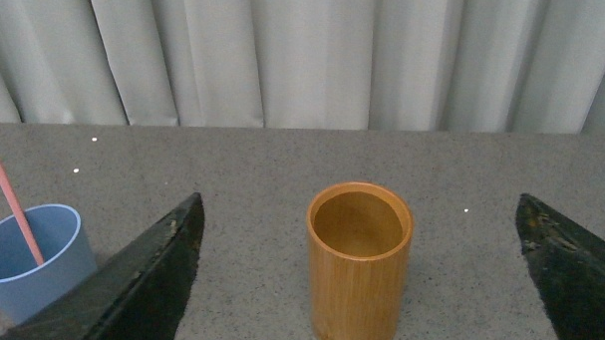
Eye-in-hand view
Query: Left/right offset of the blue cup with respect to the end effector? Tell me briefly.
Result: Looks like 21.5 centimeters to the left.
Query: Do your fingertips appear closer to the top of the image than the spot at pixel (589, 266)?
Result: Yes.
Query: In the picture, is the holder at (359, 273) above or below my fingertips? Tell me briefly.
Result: In the picture, the holder at (359, 273) is below the fingertips.
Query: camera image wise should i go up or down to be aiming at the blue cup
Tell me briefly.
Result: Go down.
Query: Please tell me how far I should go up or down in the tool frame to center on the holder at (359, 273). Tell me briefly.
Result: The gripper should go 17.1 centimeters down.
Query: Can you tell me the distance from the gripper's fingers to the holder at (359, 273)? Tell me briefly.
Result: Close to 20.5 centimeters.
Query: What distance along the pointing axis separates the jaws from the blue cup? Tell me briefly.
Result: The blue cup is 12.7 centimeters ahead.
